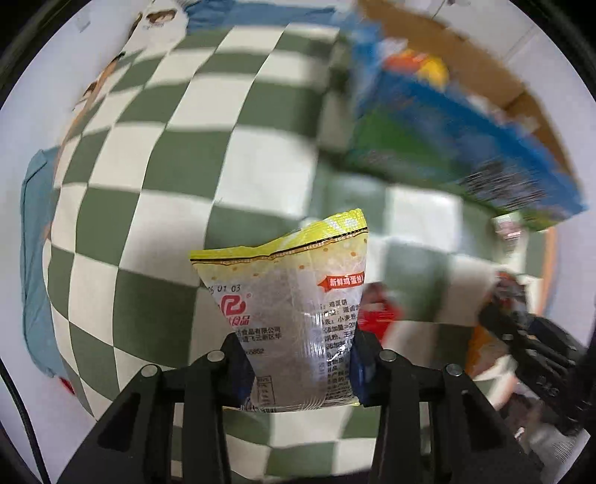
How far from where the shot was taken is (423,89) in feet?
0.333

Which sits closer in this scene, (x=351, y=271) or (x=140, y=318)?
(x=351, y=271)

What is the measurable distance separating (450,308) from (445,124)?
19.1 centimetres

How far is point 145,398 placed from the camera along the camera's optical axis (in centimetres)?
5.1

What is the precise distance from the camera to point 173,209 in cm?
18.9

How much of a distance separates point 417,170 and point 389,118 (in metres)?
0.074

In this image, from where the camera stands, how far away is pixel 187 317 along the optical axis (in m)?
0.185

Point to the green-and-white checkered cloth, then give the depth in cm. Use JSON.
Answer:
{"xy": [178, 148], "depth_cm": 18.9}

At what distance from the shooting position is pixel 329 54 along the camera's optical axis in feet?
0.736

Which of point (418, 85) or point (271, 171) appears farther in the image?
point (271, 171)

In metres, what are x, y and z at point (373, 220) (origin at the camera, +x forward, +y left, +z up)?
(0.216, -0.069, 0.030)

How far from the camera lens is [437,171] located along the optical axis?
0.184 m

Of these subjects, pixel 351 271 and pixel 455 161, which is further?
pixel 455 161

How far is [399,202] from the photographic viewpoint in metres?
0.221

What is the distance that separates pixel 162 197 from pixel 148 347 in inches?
5.82

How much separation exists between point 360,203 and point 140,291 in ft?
0.756

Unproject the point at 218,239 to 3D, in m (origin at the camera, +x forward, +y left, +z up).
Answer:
(0.194, 0.074, 0.010)

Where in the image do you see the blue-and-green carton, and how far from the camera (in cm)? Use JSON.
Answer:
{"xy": [447, 141], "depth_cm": 14.1}

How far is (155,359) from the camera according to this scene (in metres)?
0.174
